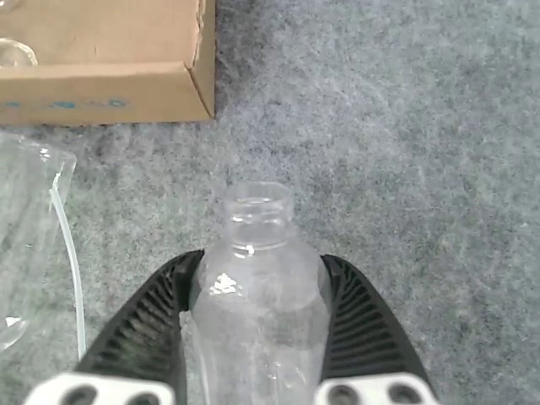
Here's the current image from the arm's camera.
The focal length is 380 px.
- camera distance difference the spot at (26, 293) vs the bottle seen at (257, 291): 60 mm
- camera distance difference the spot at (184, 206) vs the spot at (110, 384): 114 mm
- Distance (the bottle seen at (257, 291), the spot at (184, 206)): 76 mm
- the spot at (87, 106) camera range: 170 mm
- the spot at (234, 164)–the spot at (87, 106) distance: 70 mm
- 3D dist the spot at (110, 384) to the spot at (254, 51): 167 mm
